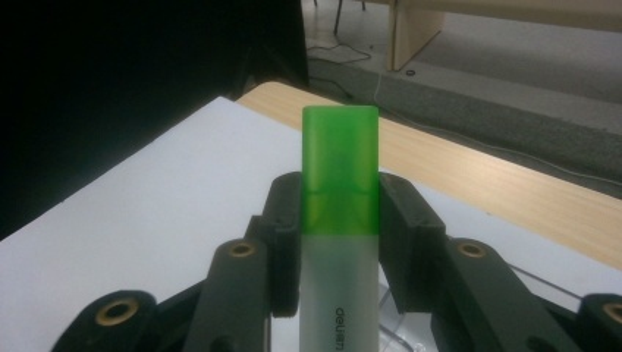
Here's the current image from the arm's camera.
The camera sees the green-capped highlighter at [339, 220] at a depth of 3.2 in.
The real-world distance between pixel [518, 314] and the green-capped highlighter at [339, 220] is approximately 1.6 in.
From pixel [43, 135] to pixel [578, 34] it is 97.2 in.
The depth offset of pixel [270, 56] relative to pixel [533, 323] is 53.7 in.
Between pixel [43, 135] and pixel [217, 226], the one lying at greater depth is pixel [43, 135].
